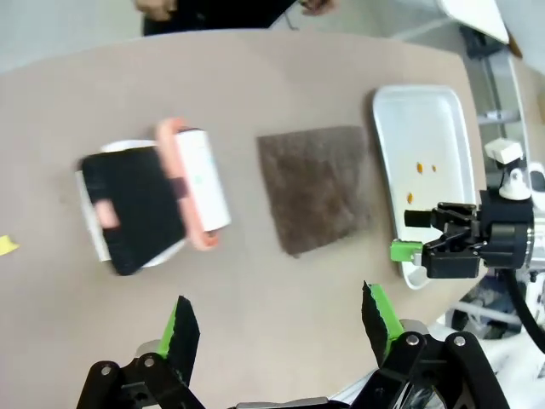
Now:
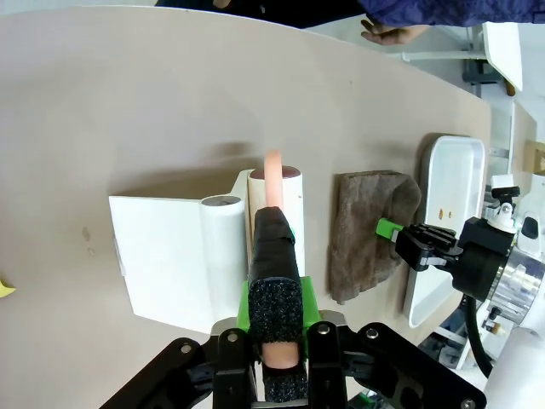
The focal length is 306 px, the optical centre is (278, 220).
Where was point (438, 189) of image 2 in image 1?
[405, 142]
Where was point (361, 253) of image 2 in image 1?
[309, 208]
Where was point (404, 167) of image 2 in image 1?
[345, 123]
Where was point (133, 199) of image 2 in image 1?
hidden
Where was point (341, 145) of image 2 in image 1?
[258, 112]
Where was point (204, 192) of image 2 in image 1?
hidden
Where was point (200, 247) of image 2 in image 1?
hidden
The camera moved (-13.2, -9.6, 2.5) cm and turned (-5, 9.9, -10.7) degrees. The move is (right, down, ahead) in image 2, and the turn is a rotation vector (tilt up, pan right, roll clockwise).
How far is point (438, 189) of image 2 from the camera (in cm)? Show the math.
Match in image 1: (405, 142)
Lens distortion: too large to triangulate
Depth by eye ~ 52.9 cm
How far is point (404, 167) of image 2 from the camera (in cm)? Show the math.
Match in image 1: (345, 123)
Lens distortion: too large to triangulate
Depth by eye ~ 43.1 cm
